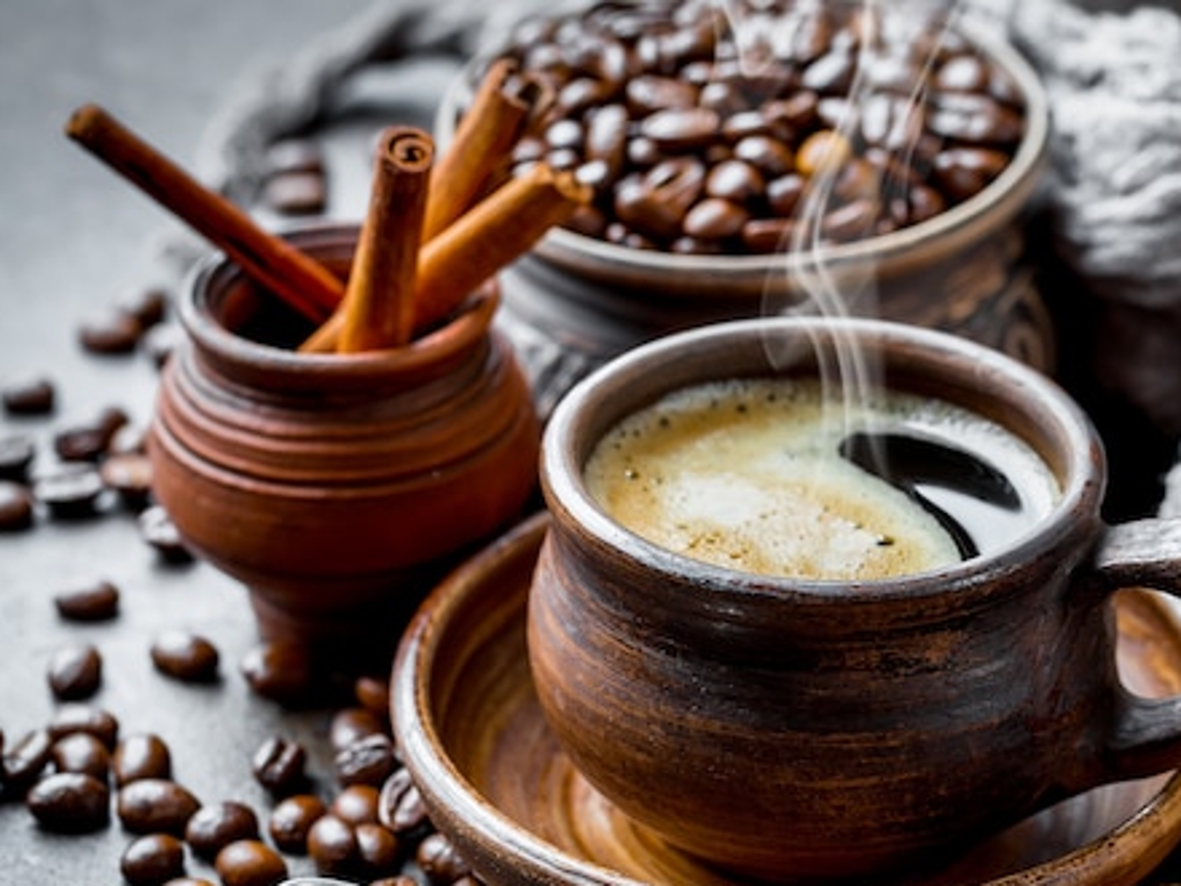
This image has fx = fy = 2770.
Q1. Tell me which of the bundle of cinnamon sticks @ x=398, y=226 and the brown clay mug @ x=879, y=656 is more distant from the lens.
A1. The bundle of cinnamon sticks lies farther out.

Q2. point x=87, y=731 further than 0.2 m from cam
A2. Yes.

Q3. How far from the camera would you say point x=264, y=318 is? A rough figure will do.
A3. 0.55 m.

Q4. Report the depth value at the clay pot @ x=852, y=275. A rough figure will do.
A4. 0.56 m, roughly.

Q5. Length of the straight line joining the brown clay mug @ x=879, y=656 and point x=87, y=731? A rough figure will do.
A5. They're about 0.17 m apart.

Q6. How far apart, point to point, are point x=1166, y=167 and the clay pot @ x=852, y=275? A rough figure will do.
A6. About 0.08 m.

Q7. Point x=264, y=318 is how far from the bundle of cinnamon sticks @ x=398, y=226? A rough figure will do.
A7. About 0.06 m.

